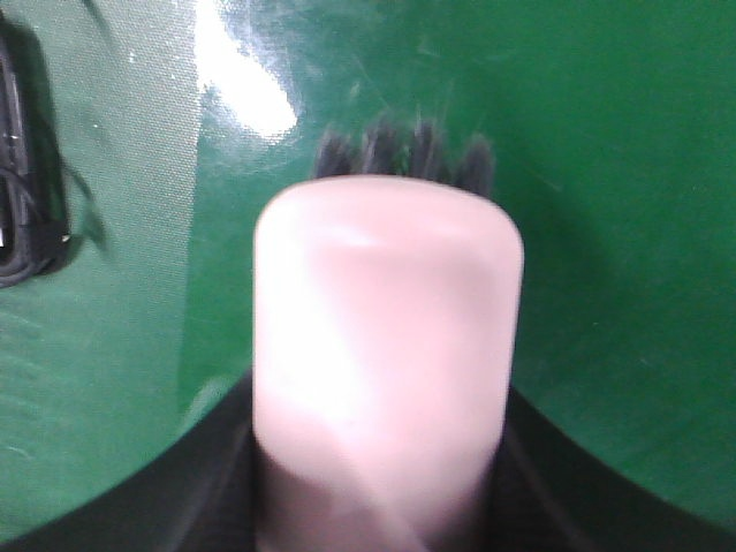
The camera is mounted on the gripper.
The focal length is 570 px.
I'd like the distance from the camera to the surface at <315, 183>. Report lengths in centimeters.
9.1 cm.

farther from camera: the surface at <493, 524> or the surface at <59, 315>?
The surface at <59, 315>.

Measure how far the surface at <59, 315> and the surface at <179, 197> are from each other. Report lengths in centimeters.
7.6 cm.

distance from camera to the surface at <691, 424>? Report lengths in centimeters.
23.4 cm.

